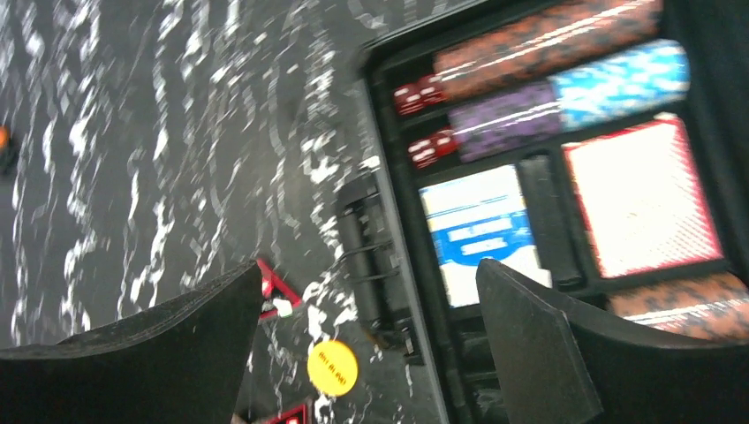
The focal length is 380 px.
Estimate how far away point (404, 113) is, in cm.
29.9
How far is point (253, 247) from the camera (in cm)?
36.8
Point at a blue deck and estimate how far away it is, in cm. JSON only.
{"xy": [481, 231], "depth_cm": 27.0}
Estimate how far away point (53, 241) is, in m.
0.46
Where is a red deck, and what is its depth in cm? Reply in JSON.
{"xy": [639, 197], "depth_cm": 24.1}
